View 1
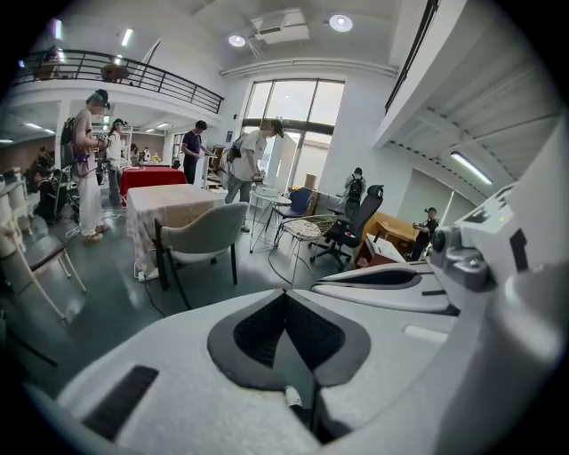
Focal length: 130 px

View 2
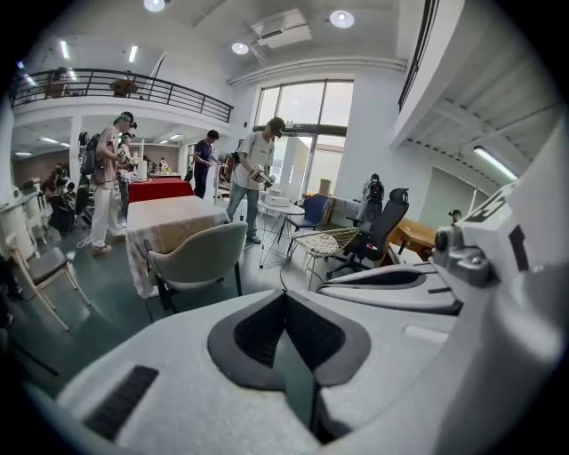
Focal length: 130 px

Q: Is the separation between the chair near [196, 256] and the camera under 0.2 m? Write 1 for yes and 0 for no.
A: 0
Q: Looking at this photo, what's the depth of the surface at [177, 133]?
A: 3.51 m
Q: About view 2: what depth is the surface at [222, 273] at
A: 0.55 m
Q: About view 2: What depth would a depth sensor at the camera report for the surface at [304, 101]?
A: 3.42 m
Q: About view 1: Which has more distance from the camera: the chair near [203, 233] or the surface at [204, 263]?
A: the surface at [204, 263]
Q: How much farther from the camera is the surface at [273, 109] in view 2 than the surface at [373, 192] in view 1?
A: 2.57 m
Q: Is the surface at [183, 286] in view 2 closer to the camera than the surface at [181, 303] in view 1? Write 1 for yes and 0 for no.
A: 1
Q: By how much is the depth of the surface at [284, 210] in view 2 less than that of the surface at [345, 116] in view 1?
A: 1.68 m
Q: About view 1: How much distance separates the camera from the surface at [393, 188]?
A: 2.98 m
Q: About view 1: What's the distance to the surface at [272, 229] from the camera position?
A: 2.34 m
